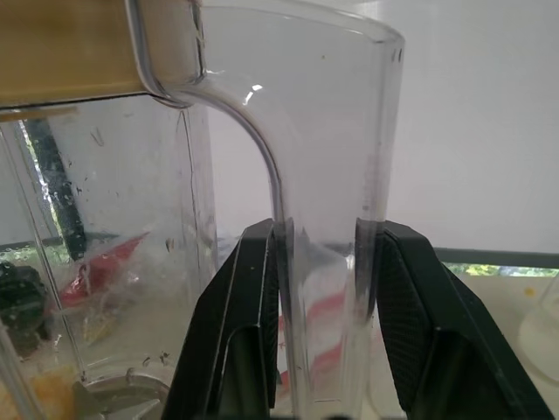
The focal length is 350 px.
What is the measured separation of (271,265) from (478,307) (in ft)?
0.135

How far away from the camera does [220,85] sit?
0.070 metres

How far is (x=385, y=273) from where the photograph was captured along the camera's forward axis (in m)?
0.074

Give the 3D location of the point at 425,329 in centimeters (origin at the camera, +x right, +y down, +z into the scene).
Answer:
(2.8, 2.2, 6.2)

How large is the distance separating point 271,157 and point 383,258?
3.4 centimetres

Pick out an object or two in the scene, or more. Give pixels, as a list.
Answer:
- blender jar (105,227)

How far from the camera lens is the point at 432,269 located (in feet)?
0.221

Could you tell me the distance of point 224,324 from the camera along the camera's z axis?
6.1 cm

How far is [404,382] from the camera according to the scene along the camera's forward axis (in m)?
0.070

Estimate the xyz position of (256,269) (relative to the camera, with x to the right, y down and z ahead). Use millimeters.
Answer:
(-4, 12, 70)

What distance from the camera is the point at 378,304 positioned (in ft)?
0.269

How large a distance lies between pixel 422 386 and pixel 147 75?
7.7 centimetres

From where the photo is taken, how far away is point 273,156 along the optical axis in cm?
8.1

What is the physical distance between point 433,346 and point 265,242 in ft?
0.124

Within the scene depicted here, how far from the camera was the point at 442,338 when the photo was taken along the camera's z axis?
6.2 centimetres
